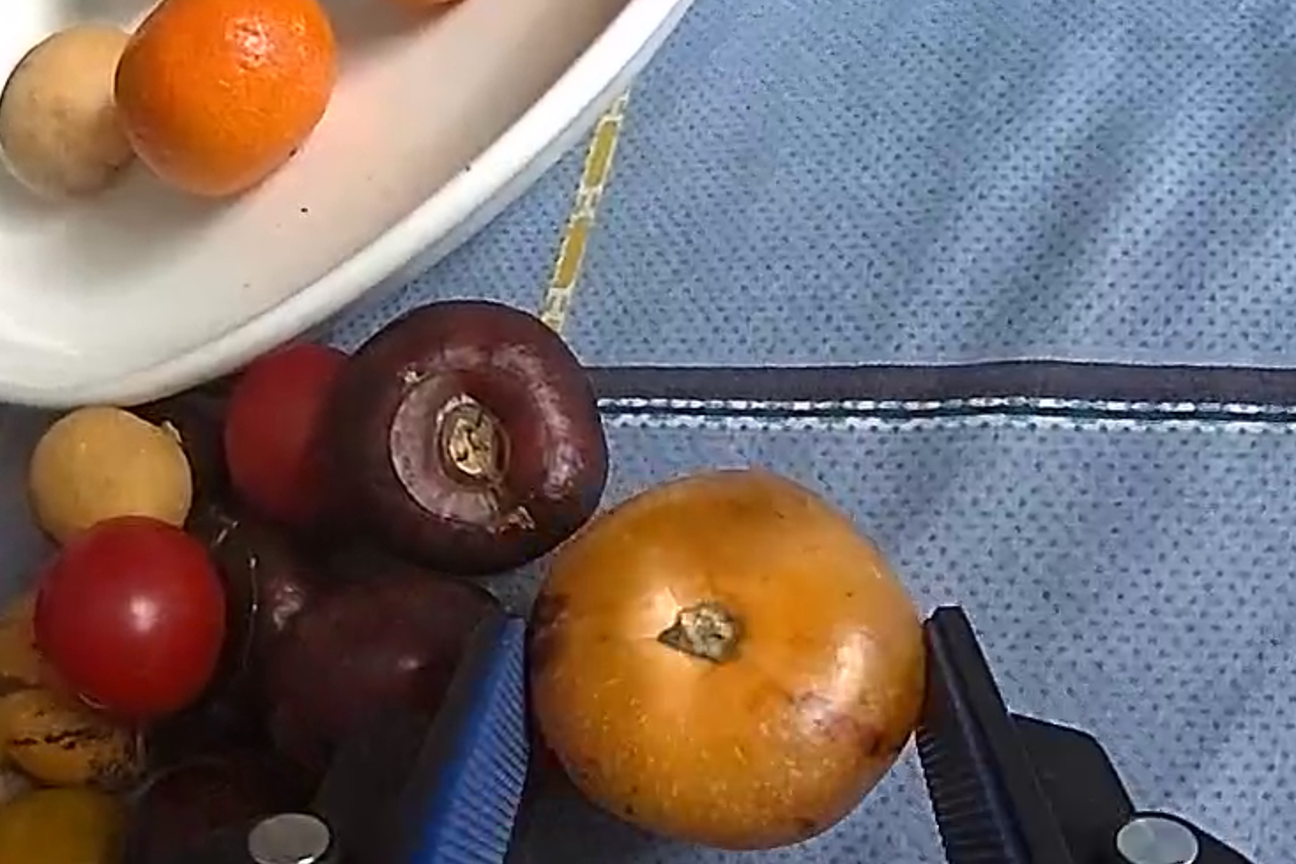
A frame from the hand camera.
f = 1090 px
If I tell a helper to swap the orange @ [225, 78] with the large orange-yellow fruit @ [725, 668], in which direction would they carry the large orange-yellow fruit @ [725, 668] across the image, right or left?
left
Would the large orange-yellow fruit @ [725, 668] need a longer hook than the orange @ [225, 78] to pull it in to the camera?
no
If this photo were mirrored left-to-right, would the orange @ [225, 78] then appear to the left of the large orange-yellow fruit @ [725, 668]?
no
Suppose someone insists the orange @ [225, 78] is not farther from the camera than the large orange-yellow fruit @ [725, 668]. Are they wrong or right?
wrong
